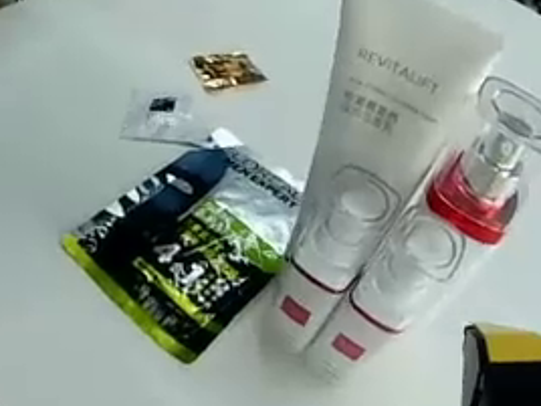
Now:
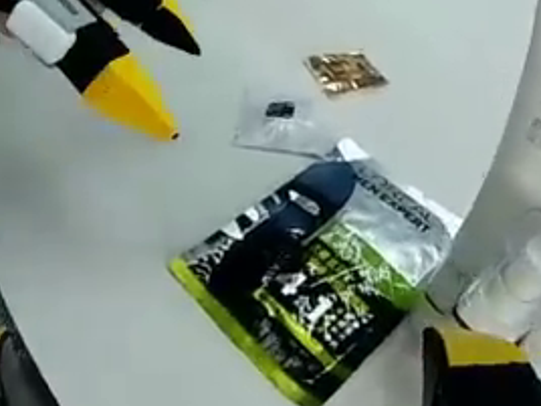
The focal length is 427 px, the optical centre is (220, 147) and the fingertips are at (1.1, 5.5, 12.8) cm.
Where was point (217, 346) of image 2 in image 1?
[103, 309]
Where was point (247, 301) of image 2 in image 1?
[128, 270]
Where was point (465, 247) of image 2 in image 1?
[304, 208]
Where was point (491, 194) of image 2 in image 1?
[318, 161]
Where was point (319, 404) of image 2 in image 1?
[195, 356]
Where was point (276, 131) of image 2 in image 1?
[158, 124]
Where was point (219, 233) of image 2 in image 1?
[103, 212]
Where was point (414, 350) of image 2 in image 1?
[282, 305]
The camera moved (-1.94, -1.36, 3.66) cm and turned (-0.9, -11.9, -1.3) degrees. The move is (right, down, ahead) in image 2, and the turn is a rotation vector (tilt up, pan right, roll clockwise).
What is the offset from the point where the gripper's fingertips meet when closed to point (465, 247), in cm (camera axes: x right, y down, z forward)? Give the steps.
Match in image 1: (304, 208)
Lens distortion: too large to triangulate
Depth: about 15.3 cm
Right of the camera: about 10.2 cm
Down from the camera: about 4.2 cm
Offset = (right, down, depth) - fingertips = (10.2, 4.2, 15.3) - (1.1, 5.5, 12.8) = (9.1, -1.3, 2.5) cm
If I closed now, would that point be between the fingertips? no
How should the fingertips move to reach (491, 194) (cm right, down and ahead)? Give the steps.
Match in image 1: (318, 161)
Lens distortion: too large to triangulate
Depth: about 13.3 cm
Right of the camera: about 9.9 cm
Down from the camera: about 1.8 cm
Offset = (right, down, depth) - fingertips = (9.9, 1.8, 13.3) - (1.1, 5.5, 12.8) = (8.8, -3.7, 0.5) cm
If I closed now, would that point be between the fingertips? no
